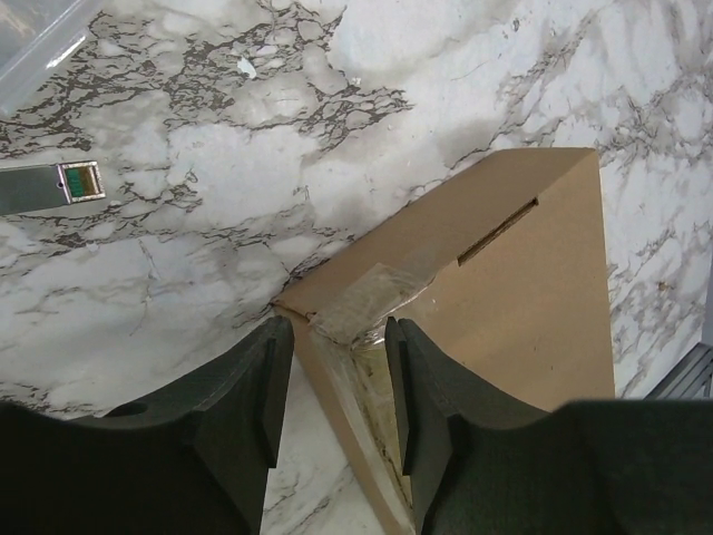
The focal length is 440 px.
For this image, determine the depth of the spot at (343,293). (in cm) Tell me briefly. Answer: Maybe 17.7 centimeters.
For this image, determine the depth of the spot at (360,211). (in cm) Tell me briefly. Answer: Maybe 22.4 centimeters.
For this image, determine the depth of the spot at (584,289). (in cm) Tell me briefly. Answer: Maybe 25.1 centimeters.
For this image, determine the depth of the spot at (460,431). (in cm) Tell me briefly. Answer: Maybe 6.0 centimeters.
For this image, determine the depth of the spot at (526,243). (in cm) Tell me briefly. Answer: Maybe 20.6 centimeters.
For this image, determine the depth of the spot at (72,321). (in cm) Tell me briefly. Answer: Maybe 15.5 centimeters.
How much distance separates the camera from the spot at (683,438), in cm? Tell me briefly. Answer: 3.2 centimeters or so.
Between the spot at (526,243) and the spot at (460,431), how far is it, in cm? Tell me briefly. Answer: Straight line: 16.3 centimeters.
